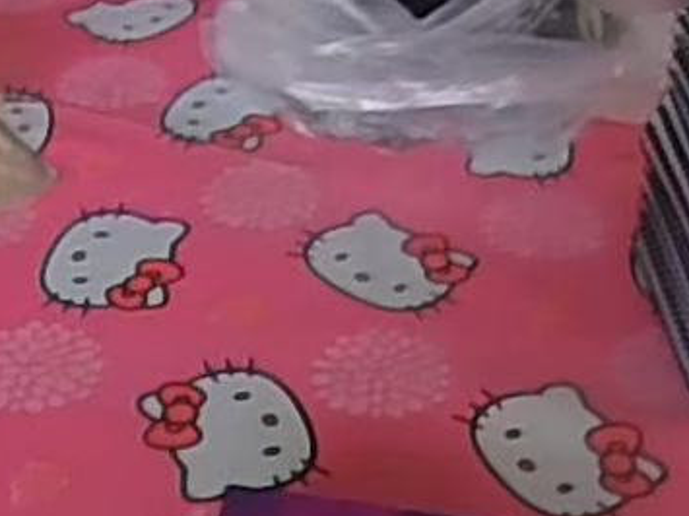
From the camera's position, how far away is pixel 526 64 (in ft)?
2.519

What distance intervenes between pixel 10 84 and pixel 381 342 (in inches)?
13.16

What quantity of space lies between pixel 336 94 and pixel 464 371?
0.204m

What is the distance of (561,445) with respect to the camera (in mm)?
604

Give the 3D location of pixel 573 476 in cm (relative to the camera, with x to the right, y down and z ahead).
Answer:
(10.6, 10.1, 58.9)

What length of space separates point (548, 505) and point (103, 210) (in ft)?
1.034

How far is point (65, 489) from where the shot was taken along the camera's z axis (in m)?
0.581

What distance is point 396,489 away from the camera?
58.2cm

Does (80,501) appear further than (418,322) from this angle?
No

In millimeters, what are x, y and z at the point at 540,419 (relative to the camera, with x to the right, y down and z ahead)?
(95, 79, 617)

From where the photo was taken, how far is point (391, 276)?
70.3 centimetres

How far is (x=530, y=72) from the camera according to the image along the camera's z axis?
0.764 meters

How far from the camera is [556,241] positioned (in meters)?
0.726

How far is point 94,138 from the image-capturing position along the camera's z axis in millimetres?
802

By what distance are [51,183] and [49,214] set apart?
0.033m

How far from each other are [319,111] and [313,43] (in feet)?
0.149

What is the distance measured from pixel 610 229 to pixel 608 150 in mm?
82

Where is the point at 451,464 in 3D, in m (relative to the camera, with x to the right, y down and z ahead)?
(0.050, 0.097, 0.596)

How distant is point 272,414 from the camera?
619 mm
